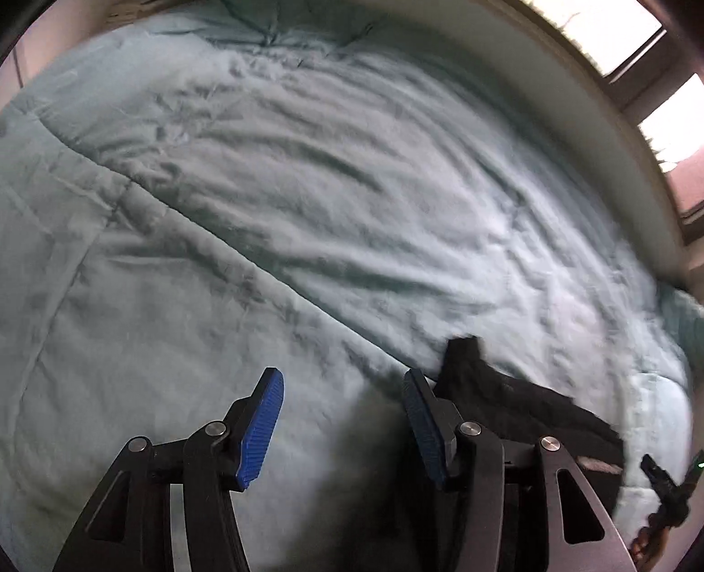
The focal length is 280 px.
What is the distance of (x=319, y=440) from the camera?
17.8 cm

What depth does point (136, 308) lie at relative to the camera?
0.16m

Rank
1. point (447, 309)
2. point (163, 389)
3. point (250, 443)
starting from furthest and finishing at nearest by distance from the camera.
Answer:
point (447, 309) → point (163, 389) → point (250, 443)

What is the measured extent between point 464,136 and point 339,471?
402mm

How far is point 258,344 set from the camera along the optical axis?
18.5cm

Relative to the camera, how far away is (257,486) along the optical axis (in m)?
0.15

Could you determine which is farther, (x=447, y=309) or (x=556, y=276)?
(x=556, y=276)

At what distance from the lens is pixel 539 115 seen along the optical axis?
404 mm

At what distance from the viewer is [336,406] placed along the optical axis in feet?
0.63

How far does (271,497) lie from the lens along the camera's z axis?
5.88 inches

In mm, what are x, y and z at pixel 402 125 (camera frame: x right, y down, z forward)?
(61, -193, 294)

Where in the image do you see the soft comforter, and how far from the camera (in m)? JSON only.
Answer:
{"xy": [305, 195], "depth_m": 0.232}

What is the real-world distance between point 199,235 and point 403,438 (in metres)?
0.23

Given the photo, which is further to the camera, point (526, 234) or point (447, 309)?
point (526, 234)

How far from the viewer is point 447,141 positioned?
30.4 centimetres

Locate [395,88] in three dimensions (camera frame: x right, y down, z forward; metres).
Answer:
(0.062, -0.280, 0.321)

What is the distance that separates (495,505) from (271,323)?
176mm

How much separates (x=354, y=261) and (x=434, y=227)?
0.10m

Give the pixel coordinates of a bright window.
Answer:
[623, 32]
